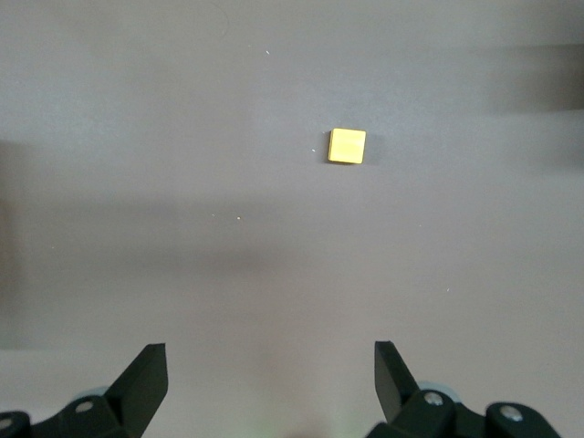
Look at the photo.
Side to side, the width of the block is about 5 centimetres.
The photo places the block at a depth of 54 centimetres.
